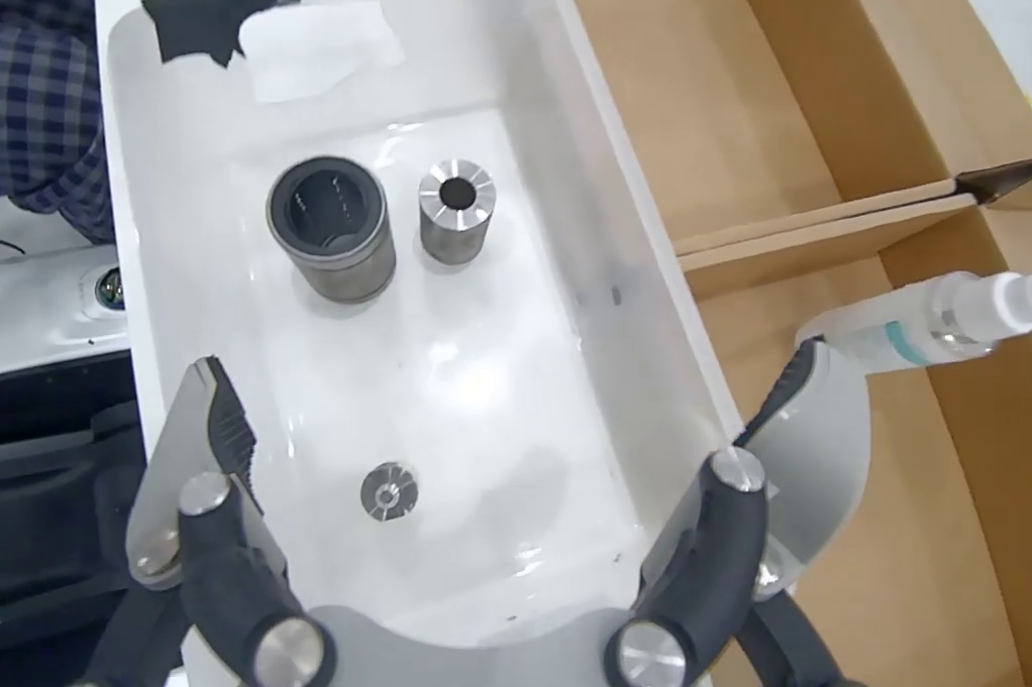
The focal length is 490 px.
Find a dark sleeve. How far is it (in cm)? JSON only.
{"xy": [329, 225], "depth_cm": 24.6}
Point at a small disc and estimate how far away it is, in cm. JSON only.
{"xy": [390, 493], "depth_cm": 20.4}
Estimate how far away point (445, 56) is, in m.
0.260
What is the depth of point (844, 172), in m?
0.310
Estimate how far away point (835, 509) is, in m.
0.081
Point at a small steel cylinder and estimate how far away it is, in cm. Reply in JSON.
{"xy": [455, 209], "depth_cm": 25.2}
